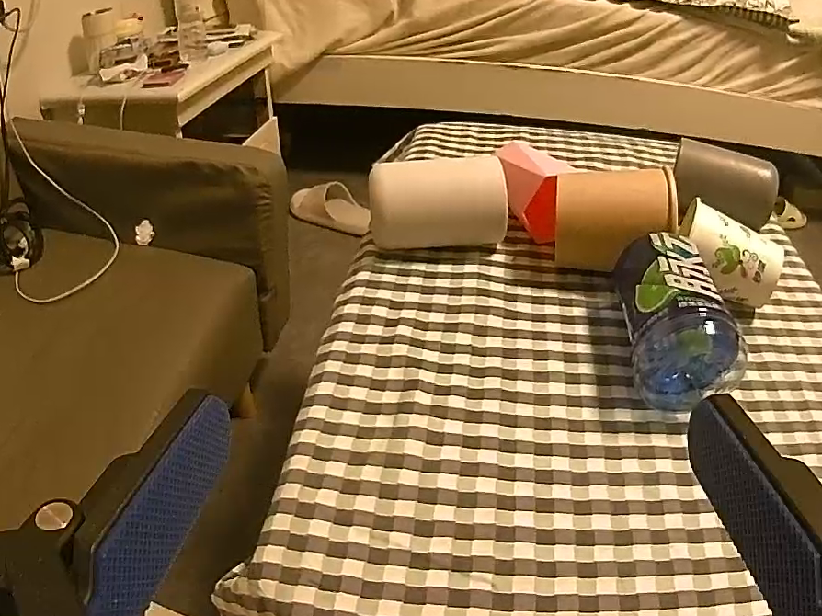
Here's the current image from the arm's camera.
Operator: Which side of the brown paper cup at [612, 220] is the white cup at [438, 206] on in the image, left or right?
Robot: Left
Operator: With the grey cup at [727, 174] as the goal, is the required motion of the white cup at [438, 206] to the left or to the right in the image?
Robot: Right
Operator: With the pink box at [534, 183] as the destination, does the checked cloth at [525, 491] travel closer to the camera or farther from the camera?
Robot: Farther
